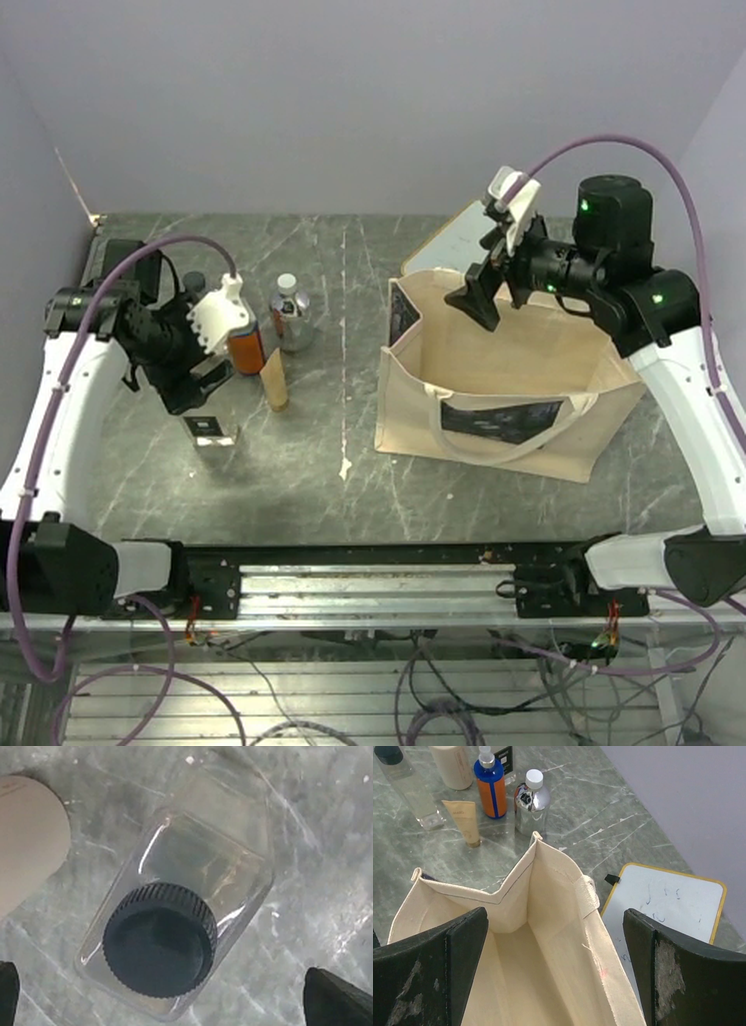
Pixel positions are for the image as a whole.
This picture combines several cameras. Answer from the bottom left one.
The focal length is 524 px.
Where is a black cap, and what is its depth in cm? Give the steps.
Pixel: (172, 921)
Endpoints: (142, 995), (179, 885)
Apparent size = sqrt((179 - 142)**2 + (995 - 885)**2) = 116 px
Actual size ~ 3.7 cm
Depth = focal length * actual size / apparent size = 524 * 3.7 / 116 = 16.7 cm
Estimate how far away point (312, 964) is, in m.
0.351
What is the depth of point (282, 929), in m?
0.345
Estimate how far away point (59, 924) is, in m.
0.369
